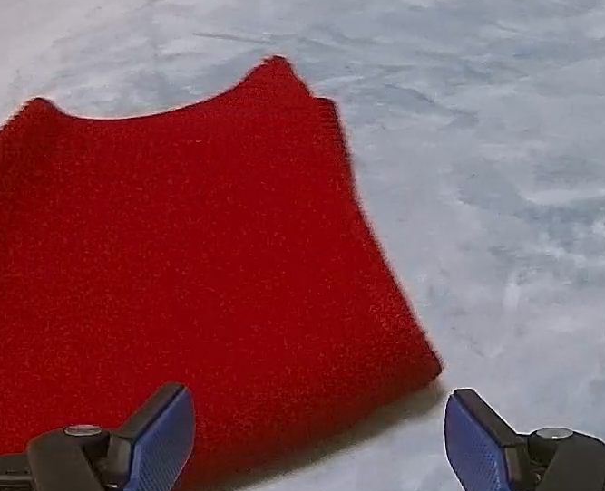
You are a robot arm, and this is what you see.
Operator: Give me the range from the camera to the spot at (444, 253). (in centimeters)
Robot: Approximately 36.8 centimeters.
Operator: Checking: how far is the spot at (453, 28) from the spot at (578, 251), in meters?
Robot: roughly 0.239 meters
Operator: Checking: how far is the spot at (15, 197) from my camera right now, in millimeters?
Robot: It's roughly 462 millimeters from the lens.
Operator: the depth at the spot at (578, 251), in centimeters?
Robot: Depth: 34.2 centimeters.
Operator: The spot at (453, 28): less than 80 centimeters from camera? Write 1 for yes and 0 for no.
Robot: 1
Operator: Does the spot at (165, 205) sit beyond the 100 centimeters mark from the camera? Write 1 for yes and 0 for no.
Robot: 0
